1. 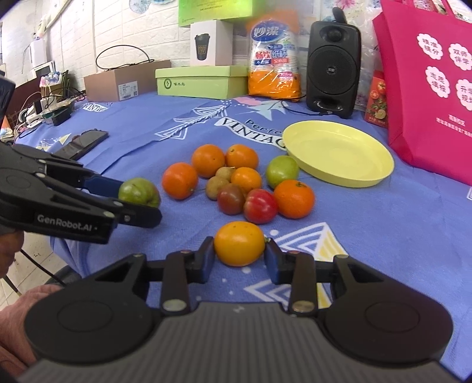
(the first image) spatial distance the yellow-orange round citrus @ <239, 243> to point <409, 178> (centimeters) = 30
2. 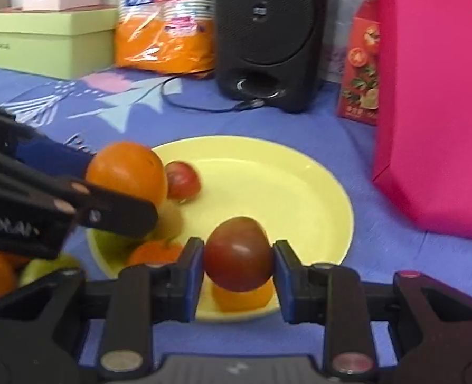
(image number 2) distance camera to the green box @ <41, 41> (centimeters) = 47
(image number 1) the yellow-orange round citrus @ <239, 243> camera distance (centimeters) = 12
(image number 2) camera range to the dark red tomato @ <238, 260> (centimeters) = 13
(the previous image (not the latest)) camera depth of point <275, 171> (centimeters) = 24
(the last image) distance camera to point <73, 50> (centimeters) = 46
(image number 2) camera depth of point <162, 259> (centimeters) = 20
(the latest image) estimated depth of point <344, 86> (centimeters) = 40
